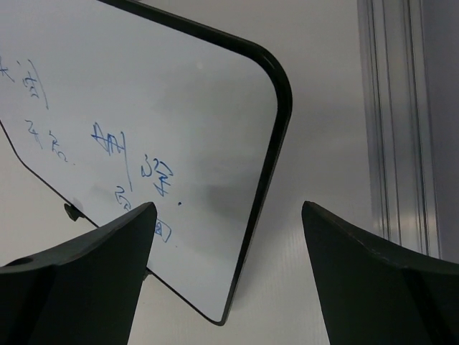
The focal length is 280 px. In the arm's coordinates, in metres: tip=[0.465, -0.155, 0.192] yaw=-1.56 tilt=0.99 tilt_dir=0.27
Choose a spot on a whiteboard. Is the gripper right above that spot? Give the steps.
Whiteboard: at (133, 104)
Spot straight below the gripper: (243, 207)
Offset right in the picture: about -0.072 m
Offset up in the picture: about 0.068 m
Picture right, in the arm's axes = (cos(yaw), sin(yaw)) = (cos(-1.56), sin(-1.56)) = (0.011, -1.000)
Picture up, in the arm's axes = (-sin(yaw), cos(yaw)) = (1.000, 0.011)
Move = offset right * picture right + offset up * picture up = -0.072 * (0.011, -1.000) + 0.068 * (1.000, 0.011) = (0.067, 0.073) m
Goal = tip + move = (0.465, -0.155) + (0.067, 0.073) = (0.532, -0.082) m
Length of the move = sqrt(0.067^2 + 0.073^2) = 0.099 m
Lined up (within 0.02 m)? 0.099 >= 0.02, so no
